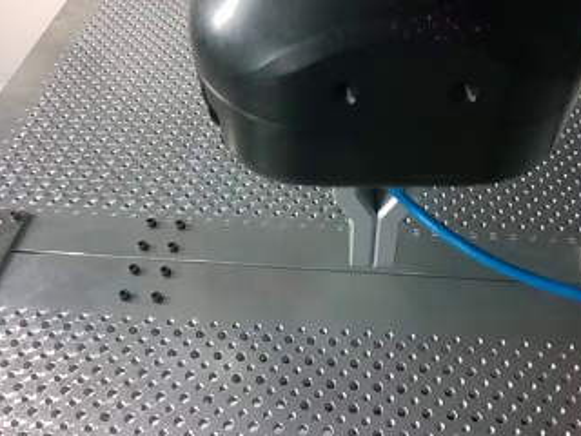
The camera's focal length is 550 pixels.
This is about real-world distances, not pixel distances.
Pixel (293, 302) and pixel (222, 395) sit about 10.6 cm from each other.
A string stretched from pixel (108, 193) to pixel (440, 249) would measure 36.2 cm.
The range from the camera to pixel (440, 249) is 55.1 cm.
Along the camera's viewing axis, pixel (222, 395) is 45.9 cm out.
